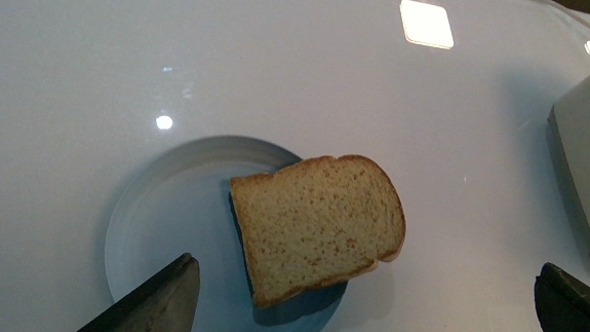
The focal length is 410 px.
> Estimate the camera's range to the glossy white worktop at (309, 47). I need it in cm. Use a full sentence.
The range from the camera to the glossy white worktop at (309, 47) is 48.8 centimeters.
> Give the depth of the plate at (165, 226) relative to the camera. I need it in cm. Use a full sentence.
The plate at (165, 226) is at a depth of 33.8 centimeters.
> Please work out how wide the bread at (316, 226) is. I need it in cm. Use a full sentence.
The real-world width of the bread at (316, 226) is close to 14.0 centimeters.
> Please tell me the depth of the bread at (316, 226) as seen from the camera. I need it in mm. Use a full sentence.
Along the camera's viewing axis, the bread at (316, 226) is 346 millimeters out.
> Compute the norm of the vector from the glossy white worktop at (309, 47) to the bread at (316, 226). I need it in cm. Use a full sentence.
The distance separating the glossy white worktop at (309, 47) and the bread at (316, 226) is roughly 24.4 centimeters.
